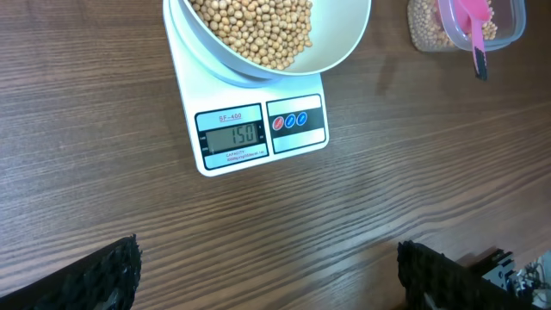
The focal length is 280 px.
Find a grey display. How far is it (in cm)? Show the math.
Location: (236, 137)
Endpoints: (207, 143), (257, 132)
Size in pixels = √((257 - 207)² + (143 - 132)²) = 51 px
Actual size ≈ 5.1 cm
Depth = focal length × actual size / size in pixels = 280 × 5.1 / 51 = 28.0 cm
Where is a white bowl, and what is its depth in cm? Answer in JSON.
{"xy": [339, 17], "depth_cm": 26.1}
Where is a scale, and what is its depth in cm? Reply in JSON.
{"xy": [256, 117], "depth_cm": 28.3}
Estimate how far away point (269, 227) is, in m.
0.309
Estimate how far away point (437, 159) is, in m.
0.421
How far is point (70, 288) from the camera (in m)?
0.063
